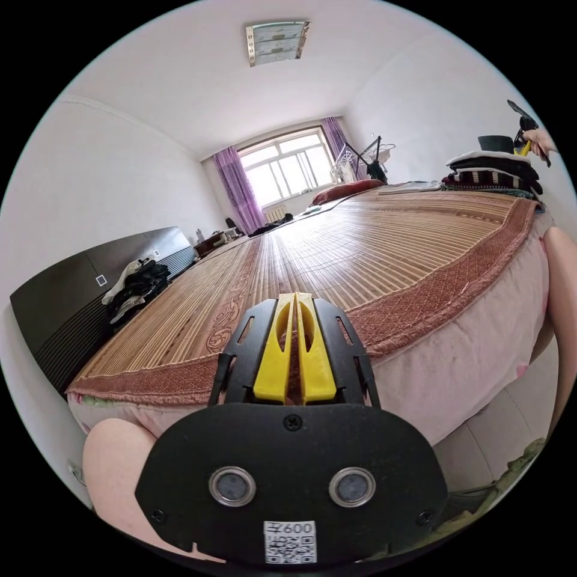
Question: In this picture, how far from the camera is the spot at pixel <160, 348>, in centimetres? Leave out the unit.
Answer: 27.1

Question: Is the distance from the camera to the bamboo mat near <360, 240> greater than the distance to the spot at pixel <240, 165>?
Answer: No.

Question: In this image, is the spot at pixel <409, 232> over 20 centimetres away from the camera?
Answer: Yes.

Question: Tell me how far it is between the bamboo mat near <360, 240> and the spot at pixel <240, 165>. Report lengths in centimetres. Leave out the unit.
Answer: 454.9

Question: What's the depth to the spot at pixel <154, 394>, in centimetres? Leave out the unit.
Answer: 16.0

